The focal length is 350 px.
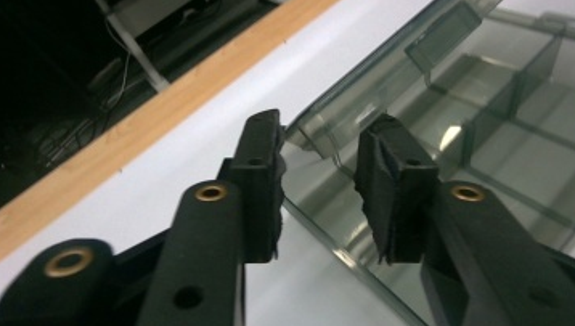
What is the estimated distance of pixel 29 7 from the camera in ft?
4.957

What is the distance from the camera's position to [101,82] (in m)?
1.819

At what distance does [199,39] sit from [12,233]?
1.674m

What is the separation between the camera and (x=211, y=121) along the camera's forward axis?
315mm

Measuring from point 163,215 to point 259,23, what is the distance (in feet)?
0.928

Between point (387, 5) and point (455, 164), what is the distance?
20.9 centimetres

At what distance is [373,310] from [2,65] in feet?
5.132

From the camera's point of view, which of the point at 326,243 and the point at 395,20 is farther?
the point at 395,20

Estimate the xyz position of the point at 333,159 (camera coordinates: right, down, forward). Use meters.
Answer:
(0.032, -0.002, 0.240)

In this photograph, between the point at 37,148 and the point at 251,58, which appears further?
the point at 37,148

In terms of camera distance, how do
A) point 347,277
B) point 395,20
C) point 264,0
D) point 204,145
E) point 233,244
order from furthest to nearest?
1. point 264,0
2. point 395,20
3. point 204,145
4. point 347,277
5. point 233,244

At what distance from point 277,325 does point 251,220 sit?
5.13 inches

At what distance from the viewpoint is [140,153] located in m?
0.348

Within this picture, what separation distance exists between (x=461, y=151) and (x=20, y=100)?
170.7cm

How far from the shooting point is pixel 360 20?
34.4cm

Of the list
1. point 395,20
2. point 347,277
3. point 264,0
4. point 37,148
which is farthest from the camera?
point 264,0

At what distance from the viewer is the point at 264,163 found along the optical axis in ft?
0.267

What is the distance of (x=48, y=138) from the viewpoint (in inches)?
64.77

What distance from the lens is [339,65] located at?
310mm

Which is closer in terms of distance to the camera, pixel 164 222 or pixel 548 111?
pixel 548 111

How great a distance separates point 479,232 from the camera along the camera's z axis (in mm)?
63

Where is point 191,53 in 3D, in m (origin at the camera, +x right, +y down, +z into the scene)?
(-0.481, -0.553, 1.760)

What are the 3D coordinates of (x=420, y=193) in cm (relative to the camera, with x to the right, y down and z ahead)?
(3.1, 0.7, 8.0)
